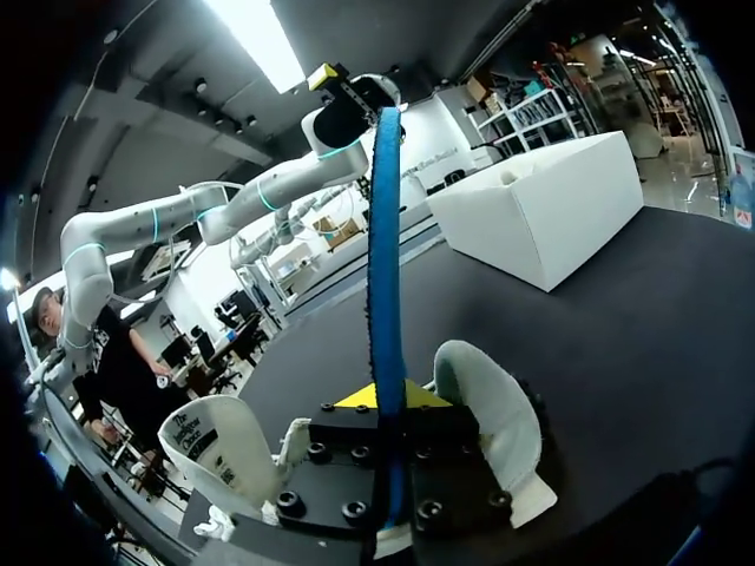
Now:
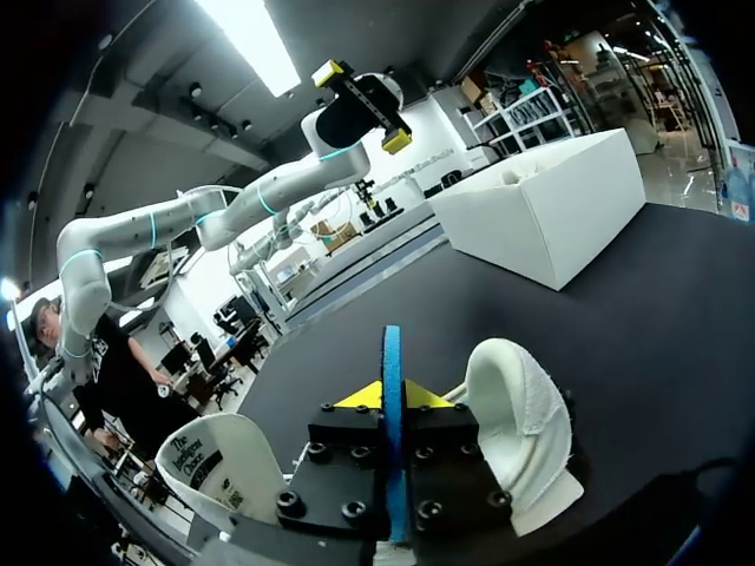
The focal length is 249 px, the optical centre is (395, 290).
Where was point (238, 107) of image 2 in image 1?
[243, 103]
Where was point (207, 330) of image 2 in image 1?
[207, 324]
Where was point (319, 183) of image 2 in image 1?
[317, 181]
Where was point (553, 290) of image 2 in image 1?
[543, 291]
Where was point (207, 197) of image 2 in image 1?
[208, 193]
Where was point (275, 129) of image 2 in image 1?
[279, 124]
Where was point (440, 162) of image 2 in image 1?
[444, 161]
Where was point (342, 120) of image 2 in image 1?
[339, 121]
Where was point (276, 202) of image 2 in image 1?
[276, 199]
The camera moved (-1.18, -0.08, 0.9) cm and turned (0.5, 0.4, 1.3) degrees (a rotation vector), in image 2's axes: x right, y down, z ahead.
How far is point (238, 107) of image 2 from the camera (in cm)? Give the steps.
Same point in image 1: (243, 103)
Lens distortion: too large to triangulate
Estimated depth ≈ 219.3 cm
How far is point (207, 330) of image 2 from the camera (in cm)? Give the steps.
Same point in image 1: (207, 324)
Lens distortion: too large to triangulate
Estimated depth ≈ 450.6 cm
